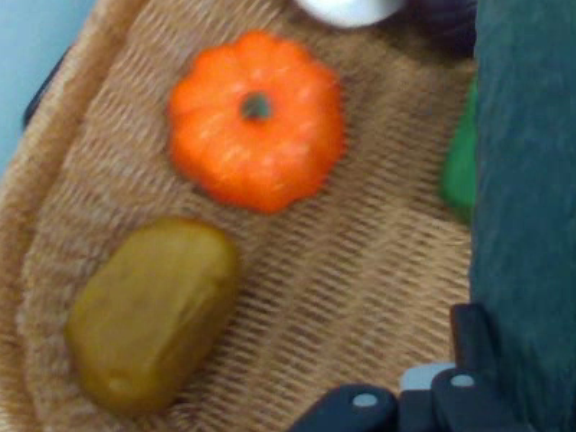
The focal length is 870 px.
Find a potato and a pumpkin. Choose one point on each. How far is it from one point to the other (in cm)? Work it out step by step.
Potato: at (149, 316), depth ≈ 38.0 cm
Pumpkin: at (257, 121), depth ≈ 38.7 cm
Difference across the image ≈ 9.7 cm
Depth difference = 38.7 − 38.0 = 0.7 cm
Distance = √(difference across the image² + depth difference²) = √(9.7² + 0.7²) = 9.7 cm
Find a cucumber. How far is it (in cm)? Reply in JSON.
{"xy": [549, 196], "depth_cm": 16.6}
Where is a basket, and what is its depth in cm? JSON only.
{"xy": [91, 138], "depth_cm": 40.8}
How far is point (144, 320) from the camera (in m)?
0.379
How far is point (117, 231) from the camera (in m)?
0.426
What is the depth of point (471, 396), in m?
0.133
